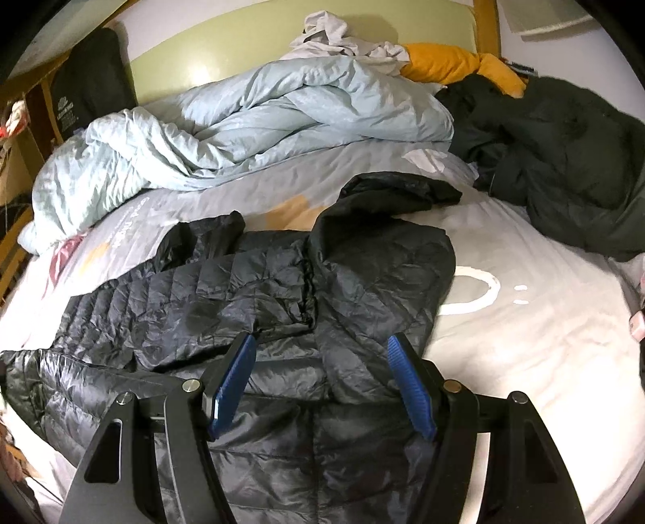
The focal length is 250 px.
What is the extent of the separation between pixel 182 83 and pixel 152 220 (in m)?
0.614

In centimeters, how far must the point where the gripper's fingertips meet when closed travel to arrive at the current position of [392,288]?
9.8

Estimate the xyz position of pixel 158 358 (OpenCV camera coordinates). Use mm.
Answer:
(-175, 94, 213)

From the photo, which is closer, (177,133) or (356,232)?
(356,232)

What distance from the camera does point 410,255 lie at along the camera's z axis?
232 mm

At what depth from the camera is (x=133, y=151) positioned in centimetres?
48.2

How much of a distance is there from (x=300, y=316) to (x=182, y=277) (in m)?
0.184

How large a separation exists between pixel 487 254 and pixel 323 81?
1.613 feet

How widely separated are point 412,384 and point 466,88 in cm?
80.3

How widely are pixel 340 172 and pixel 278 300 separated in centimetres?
34.6

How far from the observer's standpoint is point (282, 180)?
48.0 cm

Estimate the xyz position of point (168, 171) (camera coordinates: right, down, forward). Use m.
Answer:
(-0.368, -0.241, 0.478)

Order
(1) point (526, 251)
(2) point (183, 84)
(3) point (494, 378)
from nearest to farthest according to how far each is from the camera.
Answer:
1. (3) point (494, 378)
2. (1) point (526, 251)
3. (2) point (183, 84)

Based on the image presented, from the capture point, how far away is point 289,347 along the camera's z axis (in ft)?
0.729

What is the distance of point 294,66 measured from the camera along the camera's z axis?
0.419 meters

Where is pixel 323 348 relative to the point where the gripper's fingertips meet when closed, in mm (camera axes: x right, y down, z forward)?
(0, 28, 74)

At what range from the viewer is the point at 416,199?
0.320 metres

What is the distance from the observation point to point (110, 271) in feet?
1.298

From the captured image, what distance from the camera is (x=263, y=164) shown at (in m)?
0.530

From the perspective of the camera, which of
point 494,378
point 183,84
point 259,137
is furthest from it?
point 183,84

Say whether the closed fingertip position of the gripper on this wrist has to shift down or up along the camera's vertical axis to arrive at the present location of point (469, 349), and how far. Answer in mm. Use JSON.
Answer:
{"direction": "down", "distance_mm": 38}

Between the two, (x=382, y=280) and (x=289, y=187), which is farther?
(x=289, y=187)

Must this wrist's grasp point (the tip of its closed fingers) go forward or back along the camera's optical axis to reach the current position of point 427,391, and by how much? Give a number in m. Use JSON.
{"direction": "back", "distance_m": 0.059}

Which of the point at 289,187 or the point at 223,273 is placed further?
the point at 289,187

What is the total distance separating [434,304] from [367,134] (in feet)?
1.639

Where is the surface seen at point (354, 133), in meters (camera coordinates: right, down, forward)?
(0.084, -0.343, 0.545)

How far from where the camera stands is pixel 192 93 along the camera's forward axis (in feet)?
1.726
